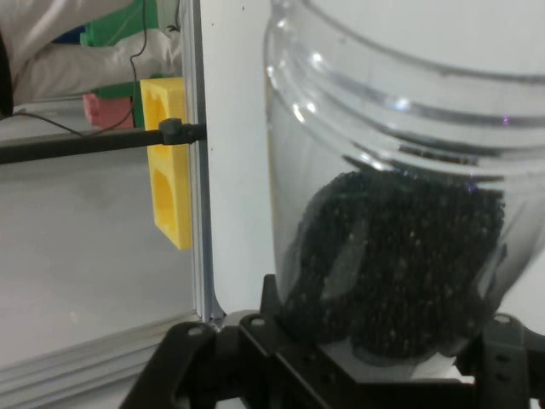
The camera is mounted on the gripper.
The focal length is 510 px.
(1) Estimate the camera's range to point (123,291).
A) 1.9 feet
B) 3.8 feet
C) 2.7 feet
D) 5.4 feet
Solution: B
(2) Estimate the camera's range to the yellow block at pixel (168,157).
A) 3.0 feet
B) 5.3 feet
C) 16.6 feet
D) 9.4 feet
Solution: A
(3) Estimate the camera's range to point (241,290).
A) 2.3 feet
B) 3.4 feet
Solution: A
(4) Estimate the camera's range to point (144,54).
A) 6.4 feet
B) 2.9 feet
Solution: A
